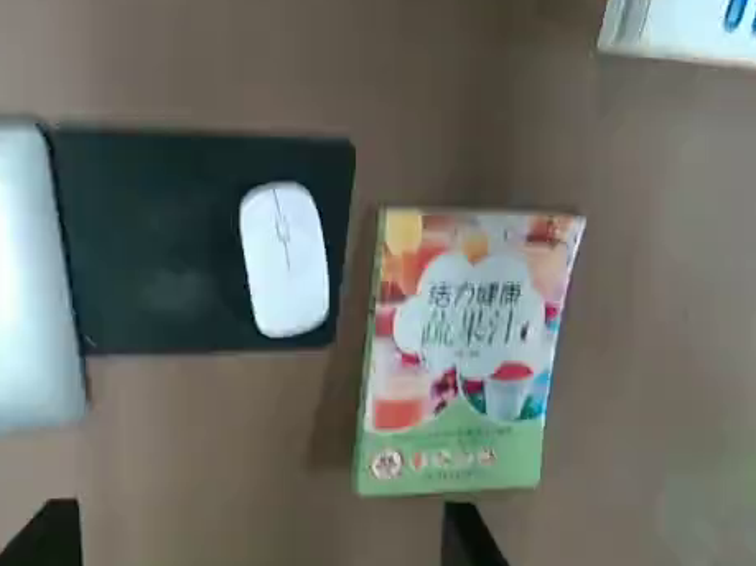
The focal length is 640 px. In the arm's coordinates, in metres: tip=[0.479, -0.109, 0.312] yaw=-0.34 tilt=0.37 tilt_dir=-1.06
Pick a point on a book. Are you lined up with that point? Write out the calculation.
Book: pixel (470, 285)
Where the gripper would land: (165, 219)
Offset right in the picture ≈ 0.233 m
Offset up in the picture ≈ -0.069 m
Picture right, in the arm's axes = (cos(yaw), sin(yaw)) = (cos(-0.34), sin(-0.34)) = (0.943, -0.333)
Picture up, in the arm's axes = (-sin(yaw), cos(yaw)) = (0.333, 0.943)
Move = offset right × picture right + offset up × picture up = 0.233 × (0.943, -0.333) + (-0.069) × (0.333, 0.943) = (0.197, -0.143) m
Target = tip + move = (0.479, -0.109) + (0.197, -0.143) = (0.676, -0.252) m
Distance to move = √(0.197² + (-0.143)²) = 0.243 m
Lined up (within 0.02 m)? 0.243 ≥ 0.02, so no
